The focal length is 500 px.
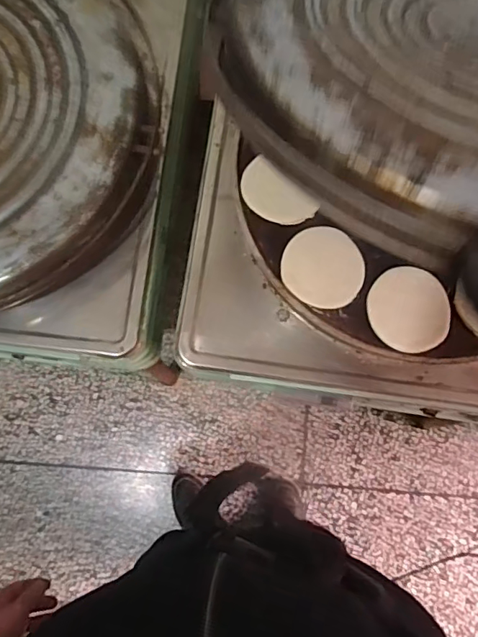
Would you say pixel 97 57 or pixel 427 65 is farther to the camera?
pixel 97 57

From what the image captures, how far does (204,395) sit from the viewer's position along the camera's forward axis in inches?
55.09

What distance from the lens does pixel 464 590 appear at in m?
1.317

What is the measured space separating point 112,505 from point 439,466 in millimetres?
893

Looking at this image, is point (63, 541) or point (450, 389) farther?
point (63, 541)

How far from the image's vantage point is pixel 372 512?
1355 mm

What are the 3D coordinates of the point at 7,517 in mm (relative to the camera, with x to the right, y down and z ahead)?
(-619, 532, 1347)

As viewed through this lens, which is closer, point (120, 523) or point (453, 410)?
point (453, 410)

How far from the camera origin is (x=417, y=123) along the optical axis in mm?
429

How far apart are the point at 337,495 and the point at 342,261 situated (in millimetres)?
860

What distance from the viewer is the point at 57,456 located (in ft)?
4.530

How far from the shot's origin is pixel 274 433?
137.3cm

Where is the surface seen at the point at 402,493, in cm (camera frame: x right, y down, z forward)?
(44.3, 47.4, 136.1)

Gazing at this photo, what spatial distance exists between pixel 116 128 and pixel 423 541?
1260 millimetres

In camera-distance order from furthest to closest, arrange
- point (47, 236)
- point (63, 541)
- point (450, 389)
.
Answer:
1. point (63, 541)
2. point (450, 389)
3. point (47, 236)

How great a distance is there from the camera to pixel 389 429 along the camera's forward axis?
138.5cm

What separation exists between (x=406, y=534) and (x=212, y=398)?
0.633 meters

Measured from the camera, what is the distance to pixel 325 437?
1.369m

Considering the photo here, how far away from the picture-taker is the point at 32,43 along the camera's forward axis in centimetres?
72.7

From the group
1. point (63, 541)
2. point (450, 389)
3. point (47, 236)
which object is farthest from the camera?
point (63, 541)

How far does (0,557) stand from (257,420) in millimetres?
768

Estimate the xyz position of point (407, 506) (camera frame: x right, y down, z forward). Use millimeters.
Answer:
(452, 507, 1355)

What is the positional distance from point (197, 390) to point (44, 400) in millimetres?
430
